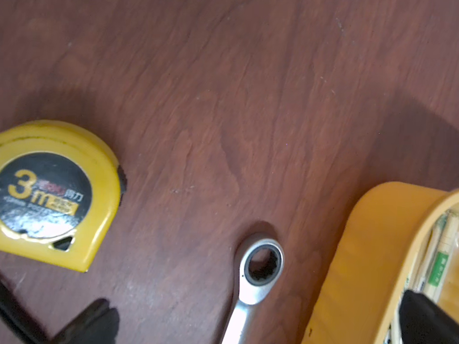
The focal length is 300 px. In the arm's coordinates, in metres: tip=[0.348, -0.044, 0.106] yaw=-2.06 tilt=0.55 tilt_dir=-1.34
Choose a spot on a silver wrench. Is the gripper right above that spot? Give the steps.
Silver wrench: at (251, 292)
Spot straight below the gripper: (198, 204)
Offset right in the picture ≈ 0.030 m
Offset up in the picture ≈ -0.056 m
Picture right, in the arm's axes = (cos(yaw), sin(yaw)) = (cos(-2.06), sin(-2.06)) = (-0.470, -0.883)
Picture up, in the arm's axes = (-sin(yaw), cos(yaw)) = (0.883, -0.470)
Move = offset right × picture right + offset up × picture up = 0.030 × (-0.470, -0.883) + (-0.056) × (0.883, -0.470) = (-0.064, 0.000) m
New position = tip + move = (0.348, -0.044) + (-0.064, 0.000) = (0.284, -0.044) m
Length of the move = √((-0.064)² + 0.000²) = 0.064 m
Lined up (within 0.02 m)? 0.064 ≥ 0.02, so no
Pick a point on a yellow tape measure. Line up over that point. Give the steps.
Yellow tape measure: at (34, 195)
Spot straight below the gripper: (198, 204)
Offset right in the picture ≈ -0.073 m
Offset up in the picture ≈ 0.022 m
Picture right, in the arm's axes = (cos(yaw), sin(yaw)) = (cos(-2.06), sin(-2.06)) = (-0.470, -0.883)
Picture up, in the arm's axes = (-sin(yaw), cos(yaw)) = (0.883, -0.470)
Move = offset right × picture right + offset up × picture up = -0.073 × (-0.470, -0.883) + 0.022 × (0.883, -0.470) = (0.054, 0.054) m
New position = tip + move = (0.348, -0.044) + (0.054, 0.054) = (0.402, 0.010) m
Length of the move = √(0.054² + 0.054²) = 0.076 m
Already lined up (within 0.02 m)? 0.076 ≥ 0.02, so no
